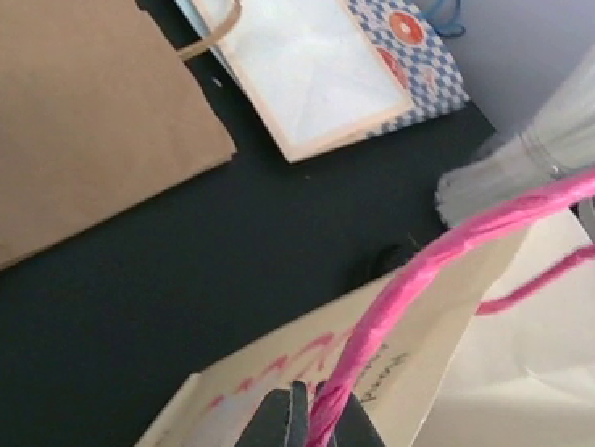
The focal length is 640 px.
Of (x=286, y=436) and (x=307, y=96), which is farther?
(x=307, y=96)

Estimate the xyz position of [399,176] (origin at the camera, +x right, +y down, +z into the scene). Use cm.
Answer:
(9.6, -4.4, 59.6)

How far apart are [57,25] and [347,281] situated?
288mm

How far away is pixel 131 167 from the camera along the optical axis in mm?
441

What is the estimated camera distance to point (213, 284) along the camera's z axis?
444 millimetres

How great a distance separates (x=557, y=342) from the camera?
20.8cm

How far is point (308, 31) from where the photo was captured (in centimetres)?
57.2

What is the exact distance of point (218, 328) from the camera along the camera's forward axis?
431 mm

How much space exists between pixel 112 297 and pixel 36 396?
0.074 m

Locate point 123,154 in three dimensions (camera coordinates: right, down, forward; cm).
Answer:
(-12.1, -4.9, 44.1)

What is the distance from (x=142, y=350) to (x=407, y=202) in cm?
29.0

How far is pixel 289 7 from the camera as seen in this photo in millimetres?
574

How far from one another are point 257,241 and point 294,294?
0.049 metres

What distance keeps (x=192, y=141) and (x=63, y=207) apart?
4.36 inches

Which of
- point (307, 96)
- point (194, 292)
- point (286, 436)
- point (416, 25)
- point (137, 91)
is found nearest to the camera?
point (286, 436)

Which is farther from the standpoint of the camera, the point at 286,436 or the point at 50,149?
the point at 50,149

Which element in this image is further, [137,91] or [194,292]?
[137,91]

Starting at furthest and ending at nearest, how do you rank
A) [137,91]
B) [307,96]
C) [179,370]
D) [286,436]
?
1. [307,96]
2. [137,91]
3. [179,370]
4. [286,436]

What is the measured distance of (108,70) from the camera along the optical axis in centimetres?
45.6

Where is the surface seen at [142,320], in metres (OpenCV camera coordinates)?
(-0.099, 0.061, 0.407)

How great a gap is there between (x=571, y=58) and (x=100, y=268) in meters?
0.563

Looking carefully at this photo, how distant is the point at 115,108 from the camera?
45.0cm

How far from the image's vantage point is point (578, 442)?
0.230 meters
